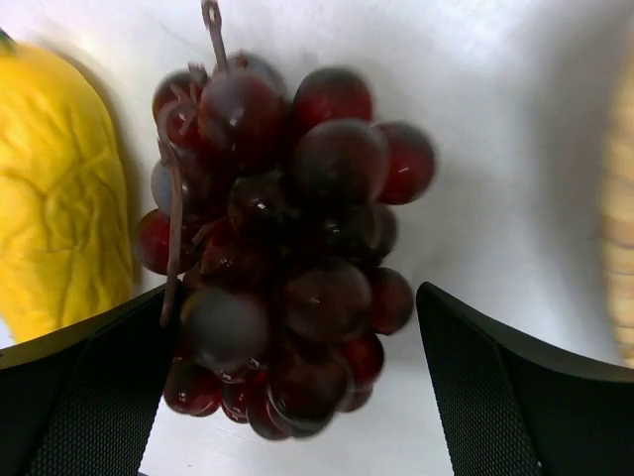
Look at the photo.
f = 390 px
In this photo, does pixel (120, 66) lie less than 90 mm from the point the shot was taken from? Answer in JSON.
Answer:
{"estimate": false}
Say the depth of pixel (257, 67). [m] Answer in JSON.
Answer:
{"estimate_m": 0.112}
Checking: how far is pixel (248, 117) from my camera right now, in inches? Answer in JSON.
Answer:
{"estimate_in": 3.5}
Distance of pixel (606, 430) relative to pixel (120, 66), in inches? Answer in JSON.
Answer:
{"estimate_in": 5.9}
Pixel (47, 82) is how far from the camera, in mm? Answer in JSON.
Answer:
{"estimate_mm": 107}
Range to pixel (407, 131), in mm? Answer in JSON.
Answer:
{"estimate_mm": 102}
